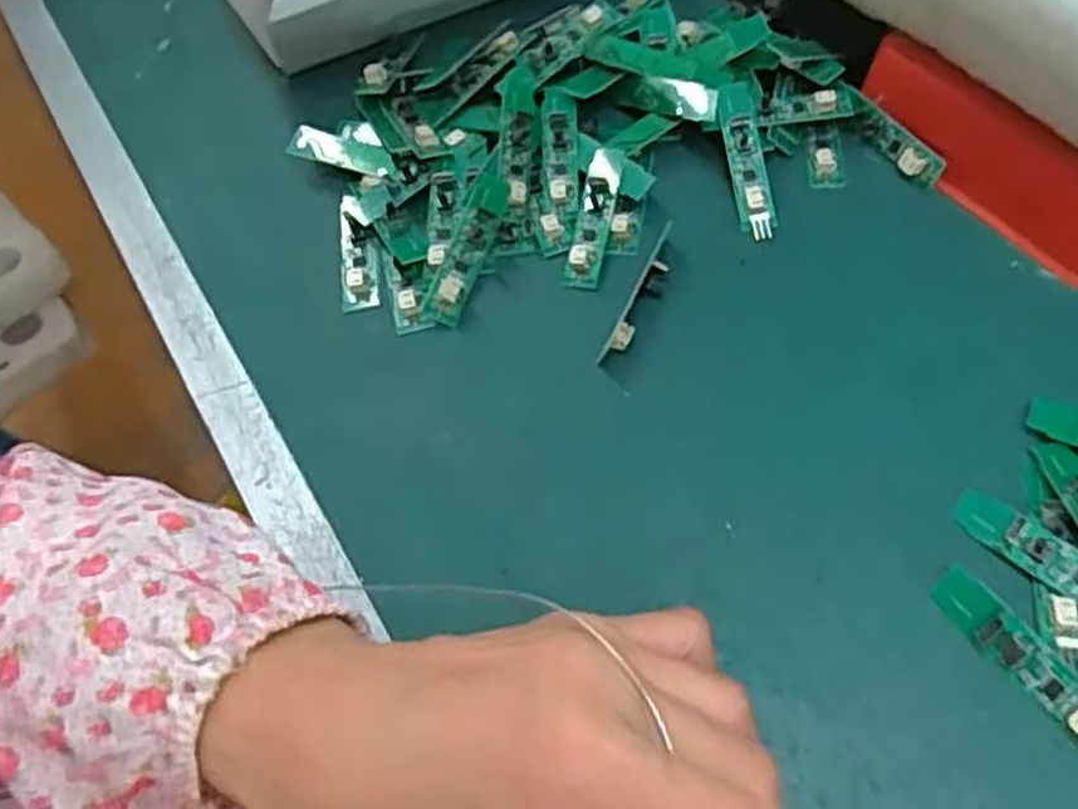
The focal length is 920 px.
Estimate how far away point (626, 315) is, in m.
0.34
